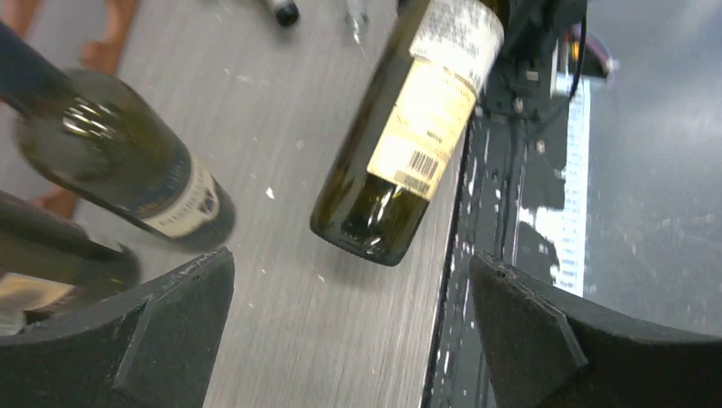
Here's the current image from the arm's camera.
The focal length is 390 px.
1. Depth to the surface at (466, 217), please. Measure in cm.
40.6 cm
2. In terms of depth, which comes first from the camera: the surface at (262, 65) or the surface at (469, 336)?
The surface at (469, 336)
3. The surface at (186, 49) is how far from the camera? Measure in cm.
48.3 cm
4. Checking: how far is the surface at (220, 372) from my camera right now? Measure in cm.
35.6 cm
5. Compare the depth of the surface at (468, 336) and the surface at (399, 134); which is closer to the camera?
The surface at (399, 134)
